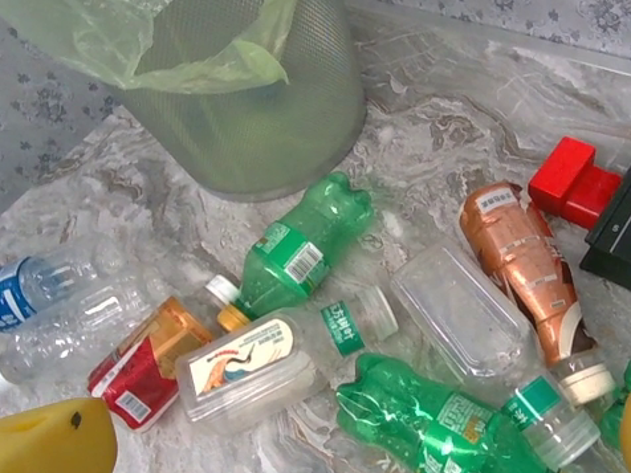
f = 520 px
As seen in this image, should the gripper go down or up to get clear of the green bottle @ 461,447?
up

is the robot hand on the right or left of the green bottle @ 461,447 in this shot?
left

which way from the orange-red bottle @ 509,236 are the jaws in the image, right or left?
left

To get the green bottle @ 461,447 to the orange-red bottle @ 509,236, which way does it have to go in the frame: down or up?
up

